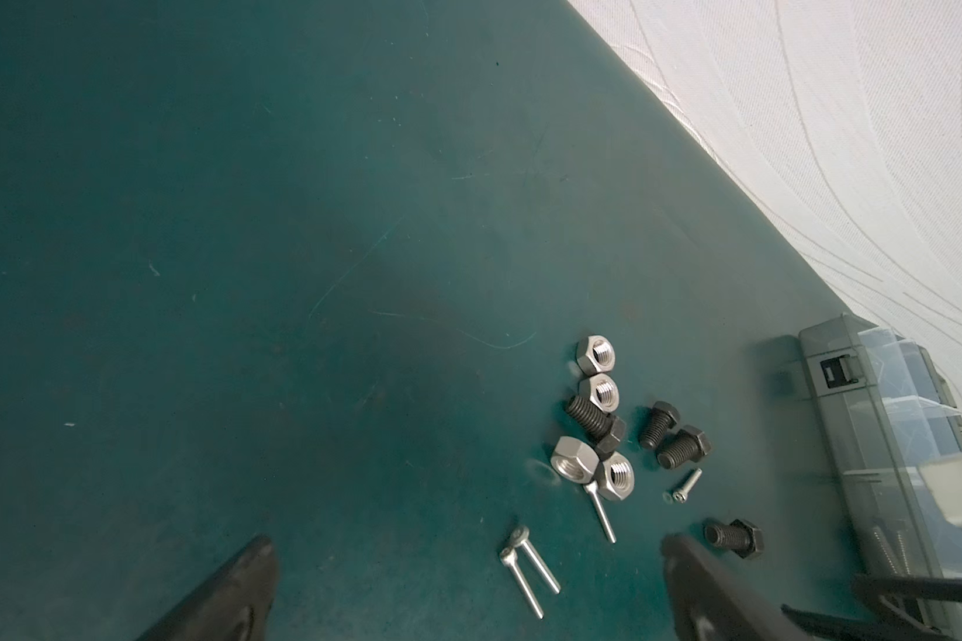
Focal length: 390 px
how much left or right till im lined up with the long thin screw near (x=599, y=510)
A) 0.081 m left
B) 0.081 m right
B
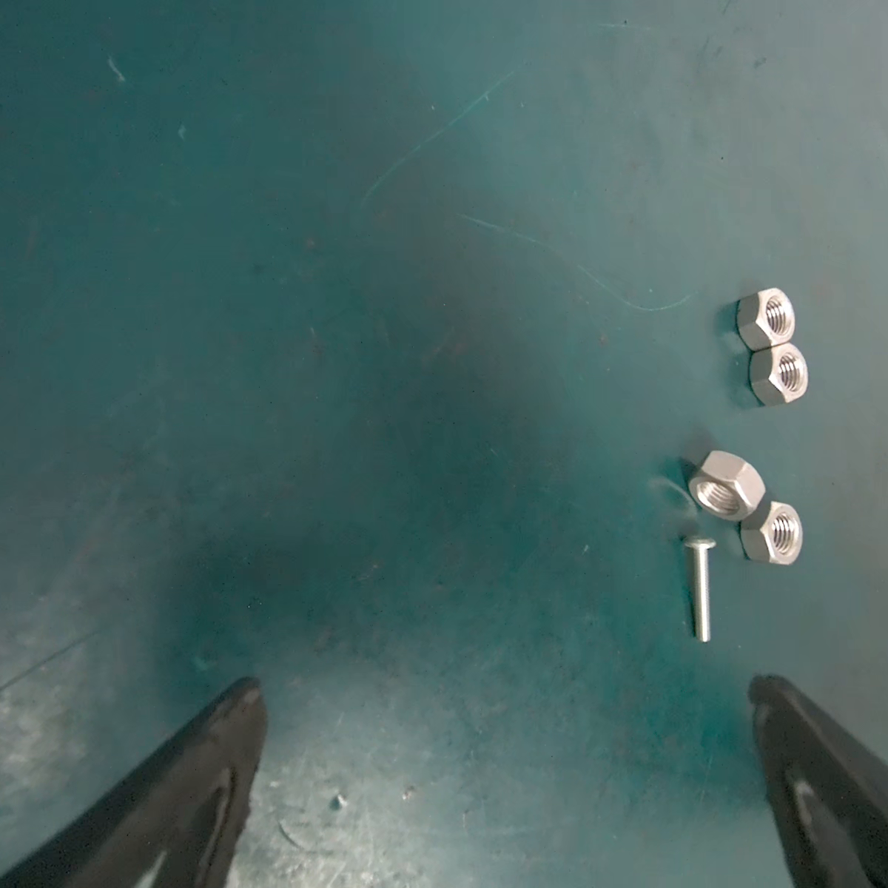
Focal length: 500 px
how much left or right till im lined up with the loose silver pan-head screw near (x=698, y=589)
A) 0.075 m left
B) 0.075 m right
B
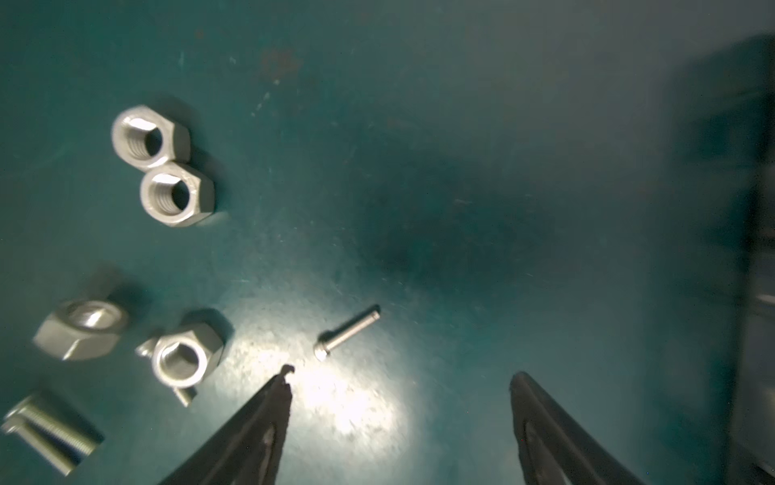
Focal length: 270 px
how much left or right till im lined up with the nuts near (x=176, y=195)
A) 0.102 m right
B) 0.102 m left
B
